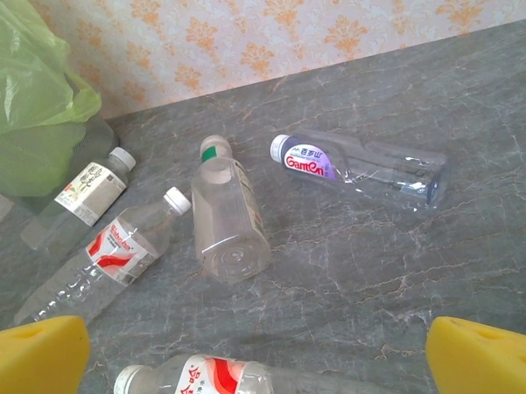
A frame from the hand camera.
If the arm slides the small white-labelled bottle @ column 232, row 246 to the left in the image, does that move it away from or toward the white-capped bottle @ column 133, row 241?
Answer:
toward
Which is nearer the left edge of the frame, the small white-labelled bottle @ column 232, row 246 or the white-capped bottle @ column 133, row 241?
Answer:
the white-capped bottle
